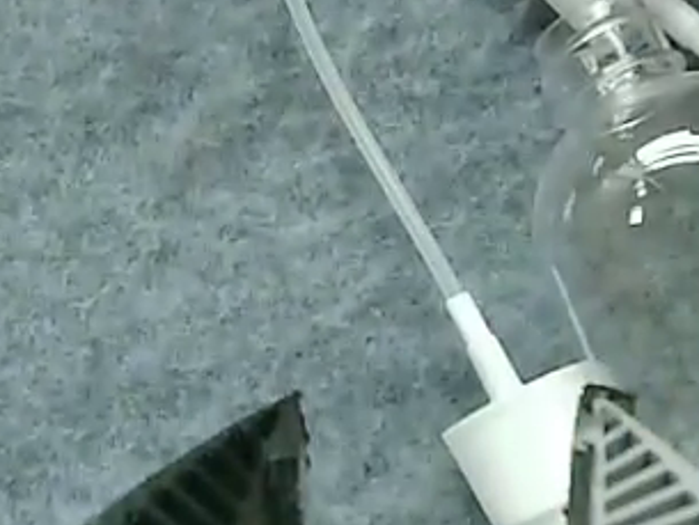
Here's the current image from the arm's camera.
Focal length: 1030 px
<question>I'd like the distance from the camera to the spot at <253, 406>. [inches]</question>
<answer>6.8in or so.</answer>
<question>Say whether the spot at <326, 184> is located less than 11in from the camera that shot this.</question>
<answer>Yes</answer>
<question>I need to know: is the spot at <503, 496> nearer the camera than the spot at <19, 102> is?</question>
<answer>Yes</answer>
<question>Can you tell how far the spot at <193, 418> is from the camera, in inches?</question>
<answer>6.8in from the camera.</answer>
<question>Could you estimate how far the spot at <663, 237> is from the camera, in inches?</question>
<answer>Somewhere near 5.6in.</answer>
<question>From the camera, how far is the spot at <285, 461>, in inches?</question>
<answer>Roughly 4.7in from the viewpoint.</answer>
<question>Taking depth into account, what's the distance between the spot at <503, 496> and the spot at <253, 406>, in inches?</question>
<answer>Somewhere around 1.8in.</answer>
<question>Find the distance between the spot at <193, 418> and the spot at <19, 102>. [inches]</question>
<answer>The distance is about 2.8in.</answer>
